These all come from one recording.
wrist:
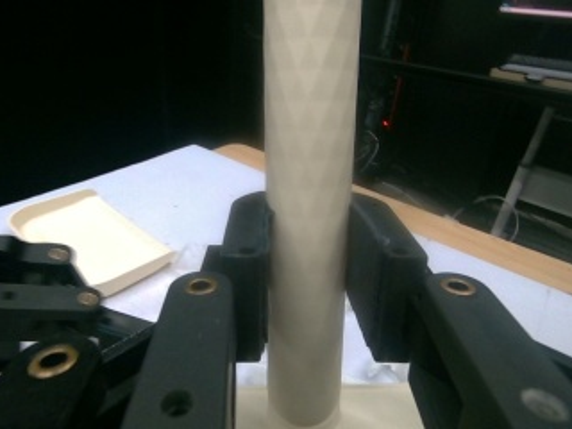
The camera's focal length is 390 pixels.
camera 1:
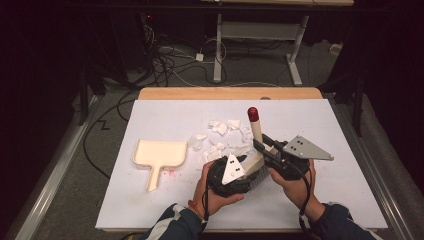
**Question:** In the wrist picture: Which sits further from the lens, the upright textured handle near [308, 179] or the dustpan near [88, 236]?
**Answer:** the dustpan

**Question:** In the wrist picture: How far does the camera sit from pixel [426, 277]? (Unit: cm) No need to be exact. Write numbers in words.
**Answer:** eight centimetres

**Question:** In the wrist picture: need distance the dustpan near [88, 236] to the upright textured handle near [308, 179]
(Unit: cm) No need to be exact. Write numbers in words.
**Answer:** thirty-seven centimetres

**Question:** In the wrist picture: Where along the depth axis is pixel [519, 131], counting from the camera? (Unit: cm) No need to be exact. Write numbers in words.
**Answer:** one hundred forty-eight centimetres

